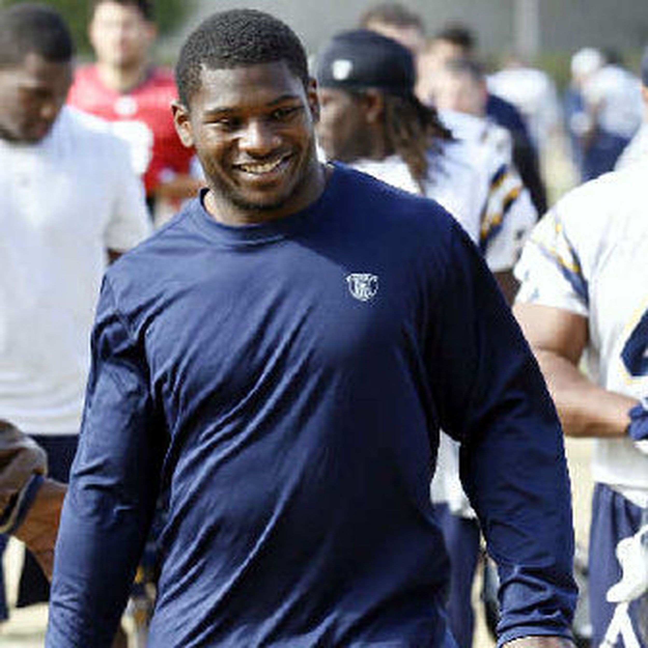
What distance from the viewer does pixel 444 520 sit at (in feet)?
37.5

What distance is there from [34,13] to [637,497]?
14.4 ft

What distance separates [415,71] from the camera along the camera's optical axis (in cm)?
1233

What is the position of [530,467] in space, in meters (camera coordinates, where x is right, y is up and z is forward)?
(0.33, -0.23, 6.41)

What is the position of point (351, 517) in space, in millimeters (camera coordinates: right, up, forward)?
(45, -310, 6348)

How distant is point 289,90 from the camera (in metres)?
6.37

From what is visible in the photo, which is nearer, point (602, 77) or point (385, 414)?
point (385, 414)

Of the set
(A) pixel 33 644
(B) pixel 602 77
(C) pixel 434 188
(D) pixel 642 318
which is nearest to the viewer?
(D) pixel 642 318

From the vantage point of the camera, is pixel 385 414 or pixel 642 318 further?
pixel 642 318

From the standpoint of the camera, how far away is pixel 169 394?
21.2 ft

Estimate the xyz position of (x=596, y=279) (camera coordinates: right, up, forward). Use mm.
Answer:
(594, 98, 8633)

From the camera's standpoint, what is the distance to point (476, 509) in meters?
6.55

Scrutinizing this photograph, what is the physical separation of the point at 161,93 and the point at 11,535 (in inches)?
330

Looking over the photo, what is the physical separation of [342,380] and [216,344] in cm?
22

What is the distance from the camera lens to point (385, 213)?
6.44 m

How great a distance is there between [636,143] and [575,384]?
2.86 m

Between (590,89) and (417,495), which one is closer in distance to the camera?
(417,495)

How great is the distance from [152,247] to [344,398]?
1.51 ft

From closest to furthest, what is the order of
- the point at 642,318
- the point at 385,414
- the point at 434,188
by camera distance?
the point at 385,414, the point at 642,318, the point at 434,188

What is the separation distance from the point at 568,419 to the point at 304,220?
2.38 meters

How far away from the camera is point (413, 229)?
640 centimetres

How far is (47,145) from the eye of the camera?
1236cm

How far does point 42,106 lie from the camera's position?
12.3 metres
